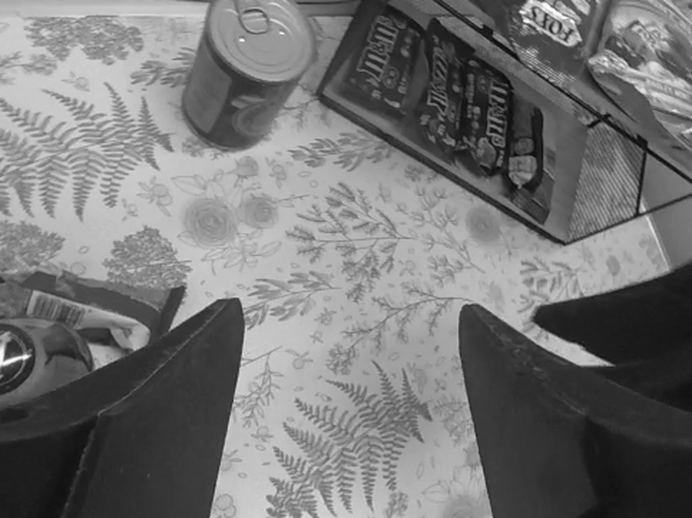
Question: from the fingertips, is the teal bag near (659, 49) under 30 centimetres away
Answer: No.

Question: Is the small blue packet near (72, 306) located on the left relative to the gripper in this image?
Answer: Yes.

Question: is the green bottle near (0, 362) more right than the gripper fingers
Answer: No.

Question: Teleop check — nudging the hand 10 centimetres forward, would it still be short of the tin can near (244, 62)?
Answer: Yes.

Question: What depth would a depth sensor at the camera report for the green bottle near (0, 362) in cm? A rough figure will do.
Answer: 19 centimetres.

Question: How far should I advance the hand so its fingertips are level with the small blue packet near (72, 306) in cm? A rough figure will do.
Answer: 10 centimetres.

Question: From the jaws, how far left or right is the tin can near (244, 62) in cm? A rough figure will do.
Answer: Left by 7 centimetres.

